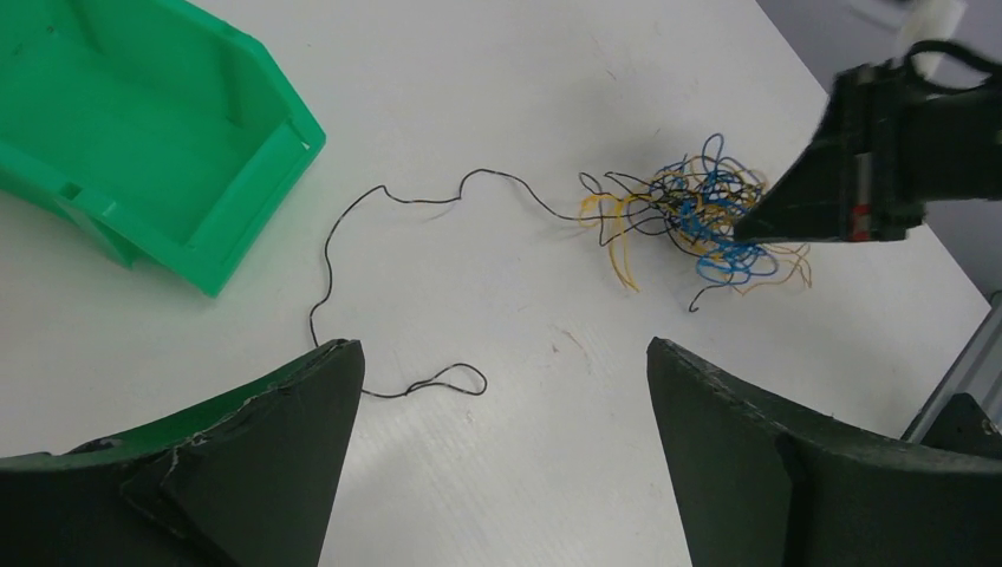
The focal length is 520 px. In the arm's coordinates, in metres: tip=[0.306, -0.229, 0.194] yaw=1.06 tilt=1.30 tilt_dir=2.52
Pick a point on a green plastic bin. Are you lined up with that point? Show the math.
Green plastic bin: at (161, 135)
Going straight down, the gripper lands at: (400, 430)
Offset right in the image ≈ -0.159 m
Offset up in the image ≈ 0.162 m
Image right, in the arm's axes = (cos(yaw), sin(yaw)) = (cos(1.06), sin(1.06)) = (0.489, 0.872)
Image up, in the arm's axes = (-sin(yaw), cos(yaw)) = (-0.872, 0.489)
Move = offset right * image right + offset up * image up = -0.159 * (0.489, 0.872) + 0.162 * (-0.872, 0.489) = (-0.219, -0.059) m
Goal = tip + move = (0.306, -0.229) + (-0.219, -0.059) = (0.087, -0.288) m
Distance to move = sqrt((-0.219)^2 + (-0.059)^2) = 0.227 m
Lined up (within 0.02 m)? 0.227 >= 0.02, so no
